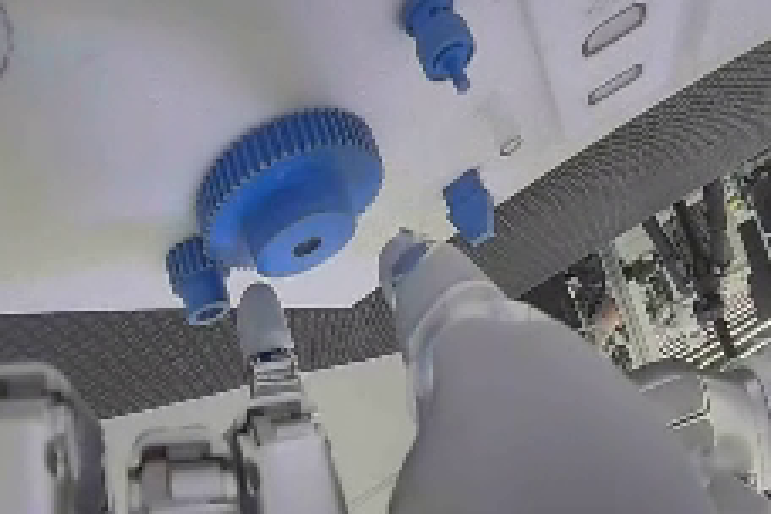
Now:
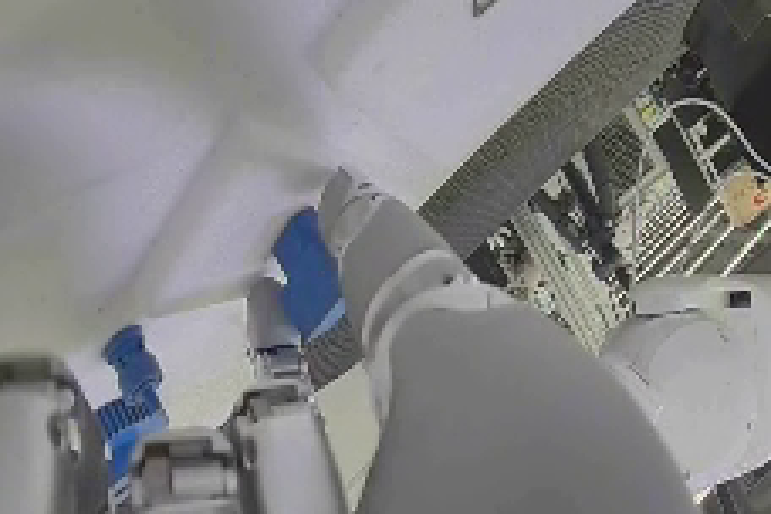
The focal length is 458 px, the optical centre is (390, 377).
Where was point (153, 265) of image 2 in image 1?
out of view
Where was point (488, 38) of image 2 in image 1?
out of view
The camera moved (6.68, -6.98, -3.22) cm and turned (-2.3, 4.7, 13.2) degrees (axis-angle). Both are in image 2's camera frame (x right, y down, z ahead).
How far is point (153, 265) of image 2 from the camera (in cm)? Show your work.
In image 1: out of view, so can't triangulate
Depth ≈ 10.9 cm
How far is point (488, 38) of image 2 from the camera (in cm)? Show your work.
In image 1: out of view, so can't triangulate
Depth ≈ 12.6 cm
